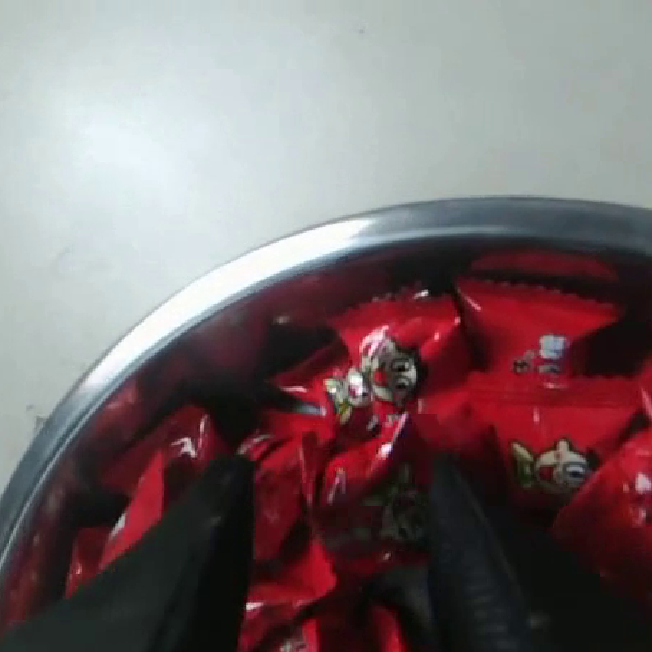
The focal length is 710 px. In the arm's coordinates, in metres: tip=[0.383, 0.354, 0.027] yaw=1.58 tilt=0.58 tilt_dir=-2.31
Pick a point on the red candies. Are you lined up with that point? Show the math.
Red candies: pixel (519, 431)
Spot straight below the gripper: (385, 480)
Offset right in the picture ≈ 0.025 m
Offset up in the picture ≈ 0.012 m
Picture right, in the arm's axes = (cos(yaw), sin(yaw)) = (cos(1.58), sin(1.58)) = (-0.009, 1.000)
Picture up, in the arm's axes = (-sin(yaw), cos(yaw)) = (-1.000, -0.009)
Move = offset right · picture right + offset up · picture up = 0.025 · (-0.009, 1.000) + 0.012 · (-1.000, -0.009) = (-0.012, 0.025) m
Goal = tip + move = (0.383, 0.354) + (-0.012, 0.025) = (0.371, 0.379) m
Distance to move = √((-0.012)² + 0.025²) = 0.028 m
Lined up (within 0.02 m)? 0.028 ≥ 0.02, so no
